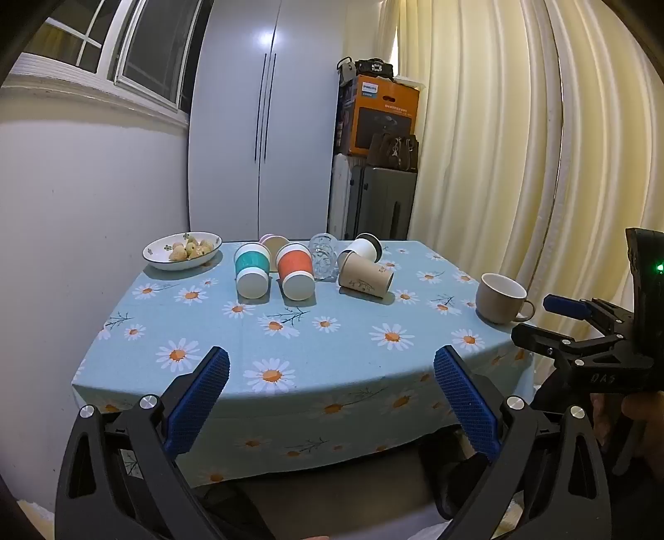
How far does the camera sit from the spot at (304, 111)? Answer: about 1463 millimeters
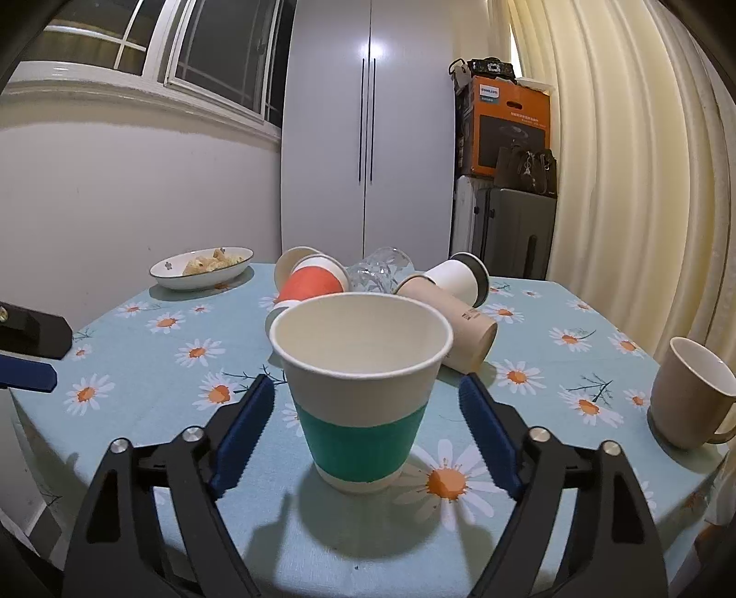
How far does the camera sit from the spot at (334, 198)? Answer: about 1535 millimeters
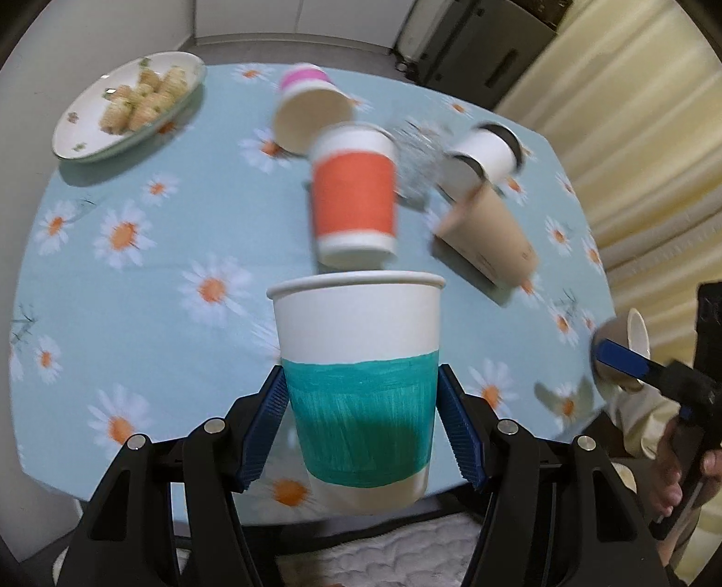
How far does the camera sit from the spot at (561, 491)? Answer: about 52 millimeters
